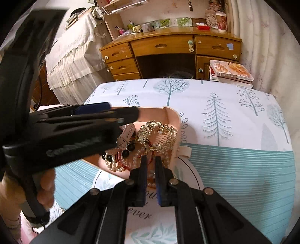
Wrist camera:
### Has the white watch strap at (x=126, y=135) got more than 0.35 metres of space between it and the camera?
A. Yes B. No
B.

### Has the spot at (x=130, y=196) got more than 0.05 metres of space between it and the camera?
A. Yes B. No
A.

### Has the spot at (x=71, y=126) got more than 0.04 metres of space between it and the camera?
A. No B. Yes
B.

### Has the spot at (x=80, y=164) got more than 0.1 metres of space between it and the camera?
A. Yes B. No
A.

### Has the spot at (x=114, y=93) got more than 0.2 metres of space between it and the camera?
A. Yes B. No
A.

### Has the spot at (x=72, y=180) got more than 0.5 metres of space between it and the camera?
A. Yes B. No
B.

